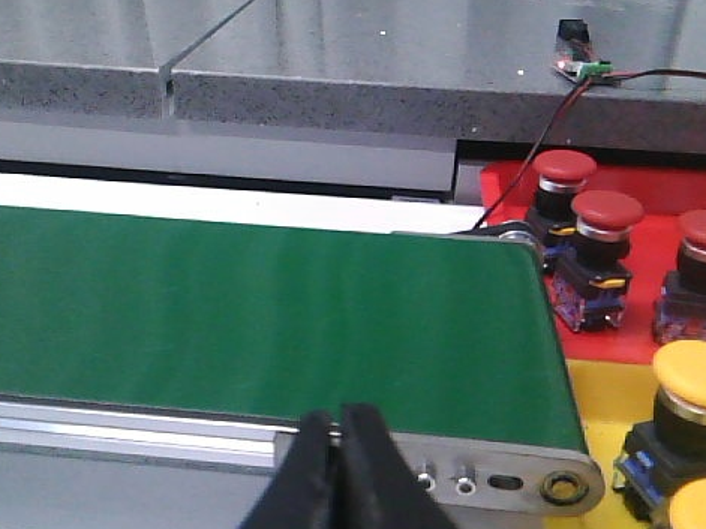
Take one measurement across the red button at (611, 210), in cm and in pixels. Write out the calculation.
Real size ≈ 3.6 cm
Opposite edges: (574, 210), (643, 210)
Apparent size = 643 − 574 = 69 px
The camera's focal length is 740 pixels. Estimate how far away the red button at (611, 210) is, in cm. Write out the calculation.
Distance from the camera = focal length × real size ÷ apparent size = 740 × 3.6 ÷ 69 = 38.6 cm
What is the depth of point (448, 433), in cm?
26.0
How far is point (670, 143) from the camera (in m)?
0.533
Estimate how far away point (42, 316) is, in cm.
31.6
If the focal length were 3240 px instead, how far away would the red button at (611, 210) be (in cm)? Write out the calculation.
Distance from the camera = focal length × real size ÷ apparent size = 3240 × 3.6 ÷ 69 = 169.0 cm
